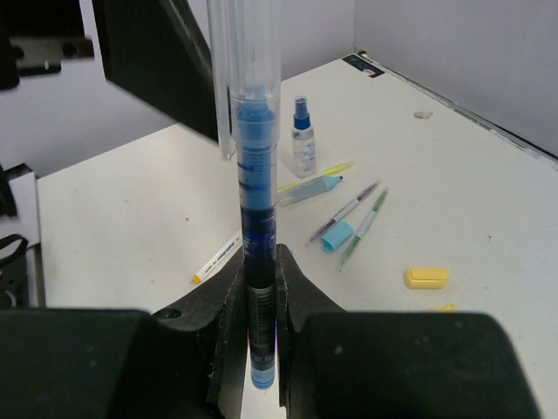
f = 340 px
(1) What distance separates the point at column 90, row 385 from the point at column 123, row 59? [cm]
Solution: Straight line: 12.1 cm.
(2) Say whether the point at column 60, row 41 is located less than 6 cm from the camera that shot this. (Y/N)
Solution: N
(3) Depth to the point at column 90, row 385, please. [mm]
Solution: Somewhere near 30 mm.
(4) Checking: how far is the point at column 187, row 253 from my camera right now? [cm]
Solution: 46.7 cm.
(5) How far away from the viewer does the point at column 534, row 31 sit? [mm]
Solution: That's 474 mm.
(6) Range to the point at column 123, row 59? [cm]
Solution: Approximately 12.1 cm.
